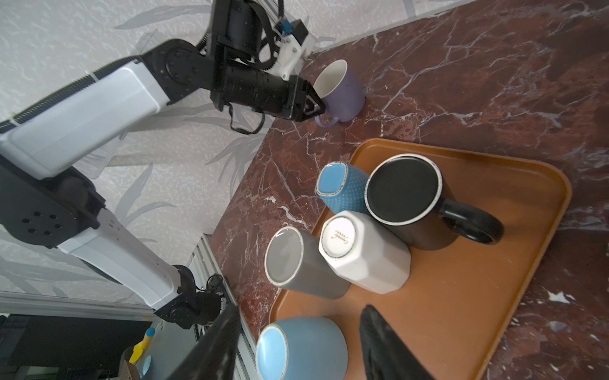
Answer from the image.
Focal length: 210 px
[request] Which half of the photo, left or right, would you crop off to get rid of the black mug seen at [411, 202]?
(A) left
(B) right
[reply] B
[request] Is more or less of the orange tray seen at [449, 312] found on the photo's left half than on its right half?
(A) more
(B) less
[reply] B
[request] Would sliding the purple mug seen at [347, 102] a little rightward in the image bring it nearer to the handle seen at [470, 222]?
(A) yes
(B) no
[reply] A
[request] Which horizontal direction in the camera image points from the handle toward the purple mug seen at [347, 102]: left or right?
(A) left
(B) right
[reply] A
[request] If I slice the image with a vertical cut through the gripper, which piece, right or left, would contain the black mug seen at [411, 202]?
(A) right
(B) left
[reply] A
